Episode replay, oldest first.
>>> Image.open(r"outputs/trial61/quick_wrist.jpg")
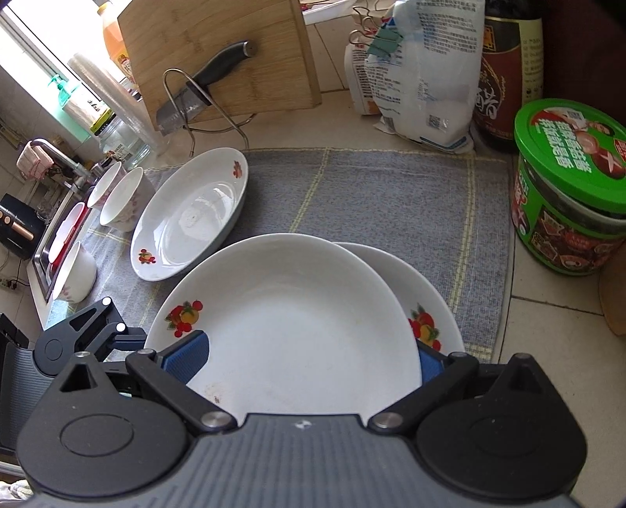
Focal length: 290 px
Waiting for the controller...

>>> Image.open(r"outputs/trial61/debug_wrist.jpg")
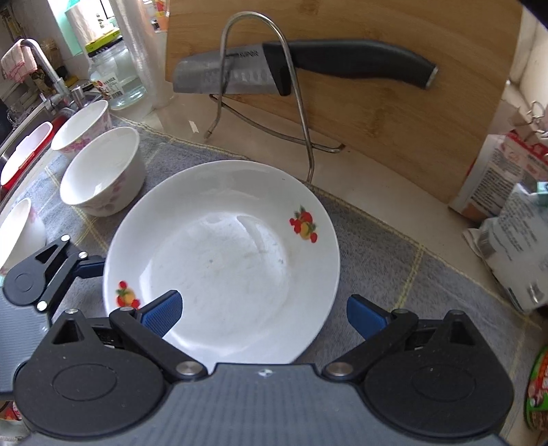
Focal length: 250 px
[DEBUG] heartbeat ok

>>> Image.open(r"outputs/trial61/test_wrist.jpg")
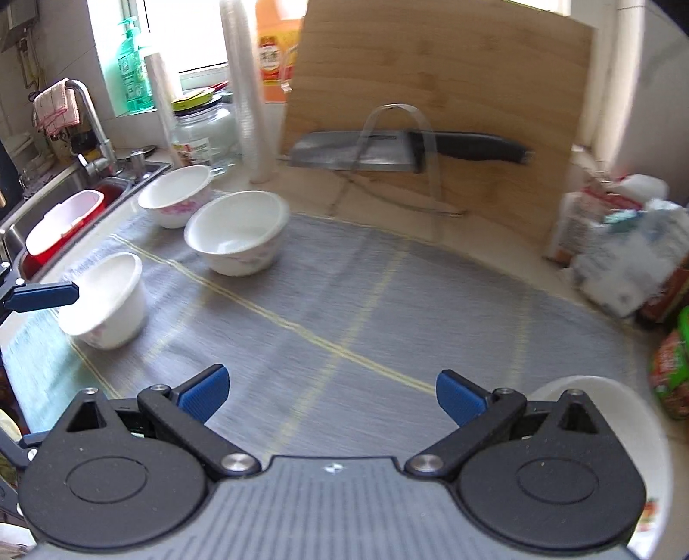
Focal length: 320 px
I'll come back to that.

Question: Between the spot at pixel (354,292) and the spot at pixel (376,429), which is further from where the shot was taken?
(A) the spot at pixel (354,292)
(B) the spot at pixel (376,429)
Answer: A

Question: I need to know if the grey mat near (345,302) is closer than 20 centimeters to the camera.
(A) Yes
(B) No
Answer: B

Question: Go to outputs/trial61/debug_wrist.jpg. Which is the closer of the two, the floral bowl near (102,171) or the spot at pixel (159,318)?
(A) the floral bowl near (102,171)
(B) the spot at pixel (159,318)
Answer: B

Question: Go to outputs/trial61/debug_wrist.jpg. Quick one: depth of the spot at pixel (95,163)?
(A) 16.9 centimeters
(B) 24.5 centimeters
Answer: B

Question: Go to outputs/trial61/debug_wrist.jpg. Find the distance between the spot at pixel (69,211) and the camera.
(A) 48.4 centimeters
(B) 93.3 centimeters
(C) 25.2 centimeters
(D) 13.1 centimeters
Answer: C

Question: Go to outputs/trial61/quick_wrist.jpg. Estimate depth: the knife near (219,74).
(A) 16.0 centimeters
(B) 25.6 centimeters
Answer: B

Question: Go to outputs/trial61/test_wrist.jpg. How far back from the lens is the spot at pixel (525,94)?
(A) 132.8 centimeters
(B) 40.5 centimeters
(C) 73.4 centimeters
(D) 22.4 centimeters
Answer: D

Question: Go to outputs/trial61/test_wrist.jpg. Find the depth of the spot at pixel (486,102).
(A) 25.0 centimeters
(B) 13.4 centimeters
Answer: A

